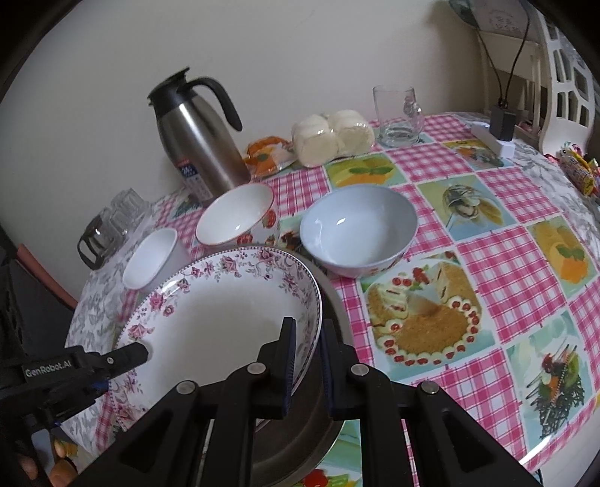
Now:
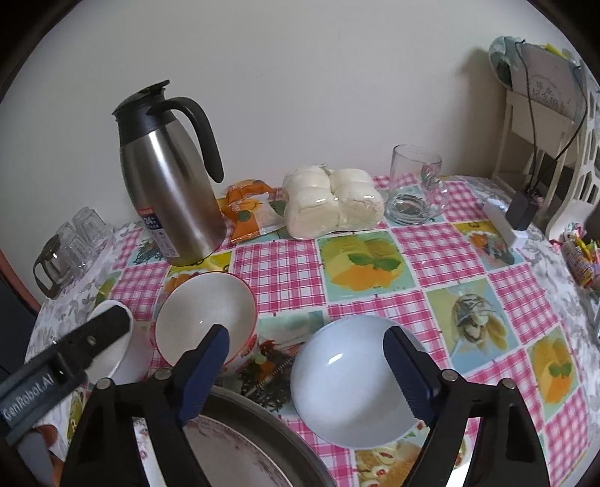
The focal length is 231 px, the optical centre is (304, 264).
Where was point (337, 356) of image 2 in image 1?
[342, 219]
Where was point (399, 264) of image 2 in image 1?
[391, 170]
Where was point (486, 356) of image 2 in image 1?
[482, 228]
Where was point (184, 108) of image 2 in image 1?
[205, 83]
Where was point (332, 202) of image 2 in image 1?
[329, 133]
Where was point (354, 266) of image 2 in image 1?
[354, 175]
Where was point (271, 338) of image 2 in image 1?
[290, 230]
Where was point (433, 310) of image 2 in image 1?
[425, 196]
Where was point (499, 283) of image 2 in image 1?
[489, 179]
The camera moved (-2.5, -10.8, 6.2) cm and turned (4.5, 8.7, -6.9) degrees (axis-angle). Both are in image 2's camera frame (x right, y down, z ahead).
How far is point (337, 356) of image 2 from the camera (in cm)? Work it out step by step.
Match in image 1: (342, 219)
Lens distortion: too large to triangulate
Depth by eye ~ 19.6 cm
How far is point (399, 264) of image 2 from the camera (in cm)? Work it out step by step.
Match in image 1: (391, 170)
Lens distortion: too large to triangulate
Depth by eye ~ 29.2 cm
